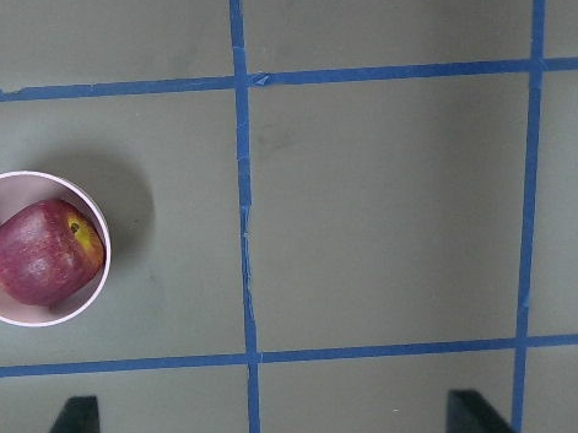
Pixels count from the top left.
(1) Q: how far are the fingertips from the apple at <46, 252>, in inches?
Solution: Around 11.7 in
